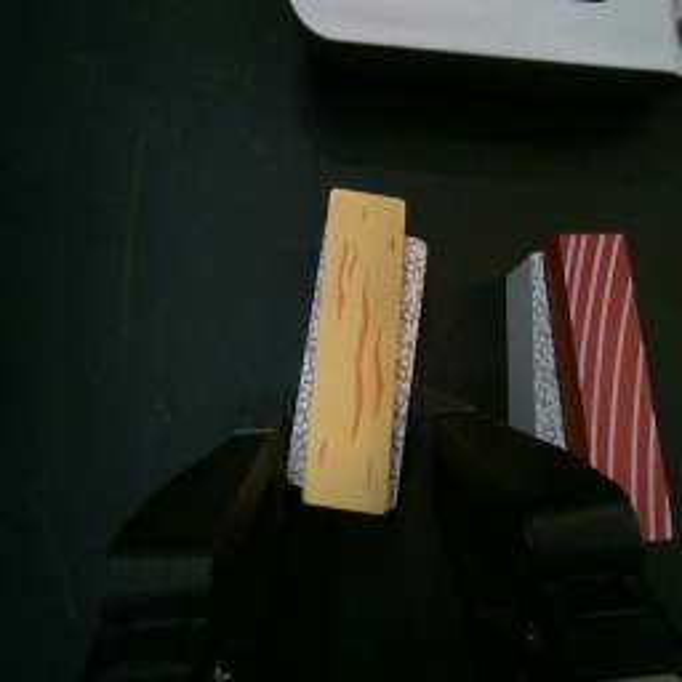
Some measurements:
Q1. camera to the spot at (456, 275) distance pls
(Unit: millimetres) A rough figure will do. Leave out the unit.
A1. 160

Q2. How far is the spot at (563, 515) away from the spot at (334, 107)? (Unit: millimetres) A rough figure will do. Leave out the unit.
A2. 139

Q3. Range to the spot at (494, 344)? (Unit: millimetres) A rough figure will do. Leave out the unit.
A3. 156

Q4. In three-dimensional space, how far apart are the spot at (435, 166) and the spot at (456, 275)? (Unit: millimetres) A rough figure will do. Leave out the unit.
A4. 34

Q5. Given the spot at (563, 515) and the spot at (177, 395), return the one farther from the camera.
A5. spot at (177, 395)

